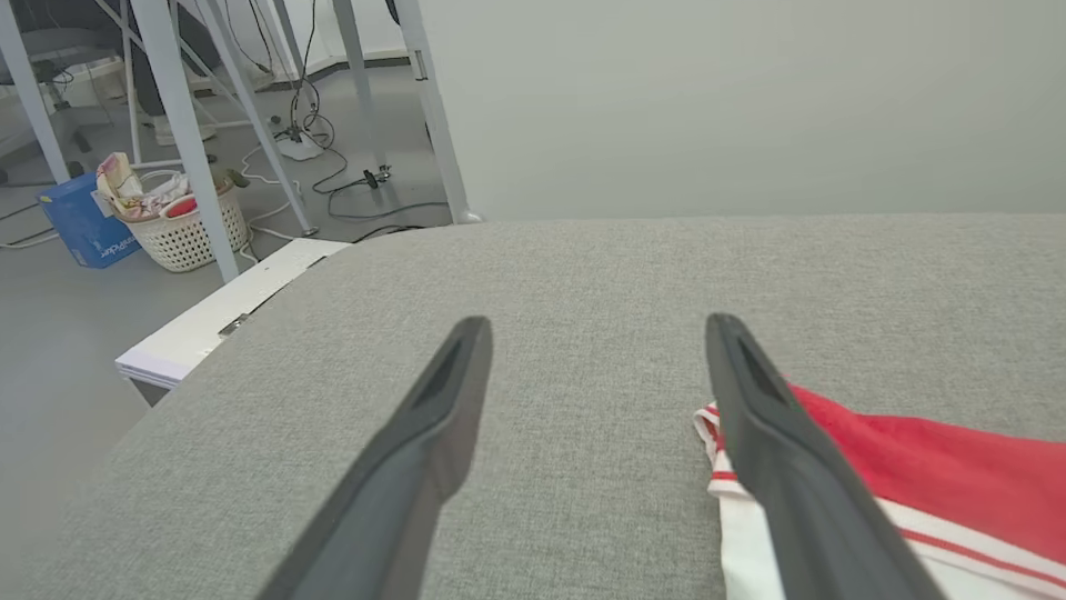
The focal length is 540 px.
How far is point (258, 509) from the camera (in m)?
0.242
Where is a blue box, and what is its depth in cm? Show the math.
Pixel: (96, 235)
Endpoints: (63, 184), (113, 262)
Span in the image = sqrt((113 - 63)^2 + (262 - 184)^2) = 93 px
Actual span ≈ 21.5 cm
Depth = focal length * actual span / span in the image = 540 * 21.5 / 93 = 124.8 cm
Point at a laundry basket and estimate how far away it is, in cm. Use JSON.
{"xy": [170, 235], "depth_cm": 122.9}
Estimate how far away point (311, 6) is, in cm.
243.5
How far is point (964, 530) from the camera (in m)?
0.172
